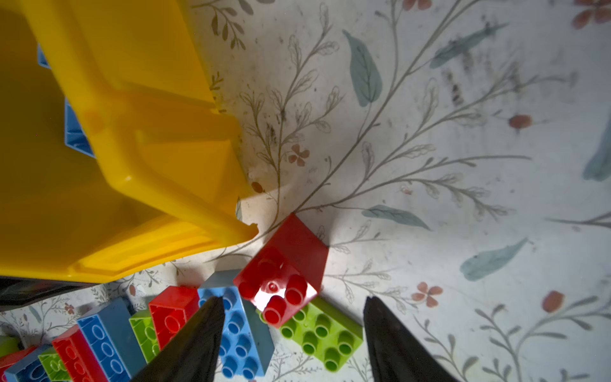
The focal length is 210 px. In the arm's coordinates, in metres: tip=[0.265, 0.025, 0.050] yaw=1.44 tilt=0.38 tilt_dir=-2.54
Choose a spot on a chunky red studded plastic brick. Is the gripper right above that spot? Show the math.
Chunky red studded plastic brick: at (278, 281)
Going straight down, the gripper lands at: (298, 308)
Offset right in the image: about -0.009 m
Offset up in the image: about 0.009 m
Image right, in the arm's axes = (cos(yaw), sin(yaw)) = (cos(1.44), sin(1.44)) = (0.130, 0.991)
Image up, in the arm's axes = (-sin(yaw), cos(yaw)) = (-0.991, 0.130)
Move = offset right * image right + offset up * image up = -0.009 * (0.130, 0.991) + 0.009 * (-0.991, 0.130) = (-0.010, -0.008) m
Target = tip + move = (0.265, 0.025) + (-0.010, -0.008) = (0.255, 0.017) m
Length of the move = sqrt((-0.010)^2 + (-0.008)^2) = 0.013 m
Lined up (within 0.02 m)? 0.013 < 0.02, so yes
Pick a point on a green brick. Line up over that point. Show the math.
Green brick: at (141, 321)
Going straight down, the gripper lands at: (298, 308)
Offset right in the image: about -0.147 m
Offset up in the image: about -0.071 m
Image right, in the arm's axes = (cos(yaw), sin(yaw)) = (cos(1.44), sin(1.44)) = (0.130, 0.991)
Image up, in the arm's axes = (-sin(yaw), cos(yaw)) = (-0.991, 0.130)
Move = offset right * image right + offset up * image up = -0.147 * (0.130, 0.991) + (-0.071) * (-0.991, 0.130) = (0.051, -0.155) m
Target = tip + move = (0.265, 0.025) + (0.051, -0.155) = (0.316, -0.130) m
Length of the move = sqrt(0.051^2 + (-0.155)^2) = 0.163 m
Lined up before the move (within 0.02 m)? 0.163 >= 0.02, so no
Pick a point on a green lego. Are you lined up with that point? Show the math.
Green lego: at (327, 335)
Going straight down, the gripper lands at: (298, 308)
Offset right in the image: about 0.011 m
Offset up in the image: about -0.036 m
Image right, in the arm's axes = (cos(yaw), sin(yaw)) = (cos(1.44), sin(1.44)) = (0.130, 0.991)
Image up, in the arm's axes = (-sin(yaw), cos(yaw)) = (-0.991, 0.130)
Move = offset right * image right + offset up * image up = 0.011 * (0.130, 0.991) + (-0.036) * (-0.991, 0.130) = (0.037, 0.006) m
Target = tip + move = (0.265, 0.025) + (0.037, 0.006) = (0.302, 0.031) m
Length of the move = sqrt(0.037^2 + 0.006^2) = 0.037 m
Lined up (within 0.02 m)? 0.037 >= 0.02, so no
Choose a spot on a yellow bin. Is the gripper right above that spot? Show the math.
Yellow bin: at (79, 231)
Going straight down, the gripper lands at: (298, 308)
Offset right in the image: about -0.146 m
Offset up in the image: about 0.016 m
Image right, in the arm's axes = (cos(yaw), sin(yaw)) = (cos(1.44), sin(1.44)) = (0.130, 0.991)
Image up, in the arm's axes = (-sin(yaw), cos(yaw)) = (-0.991, 0.130)
Move = offset right * image right + offset up * image up = -0.146 * (0.130, 0.991) + 0.016 * (-0.991, 0.130) = (-0.035, -0.143) m
Target = tip + move = (0.265, 0.025) + (-0.035, -0.143) = (0.230, -0.118) m
Length of the move = sqrt((-0.035)^2 + (-0.143)^2) = 0.147 m
Lined up (within 0.02 m)? 0.147 >= 0.02, so no
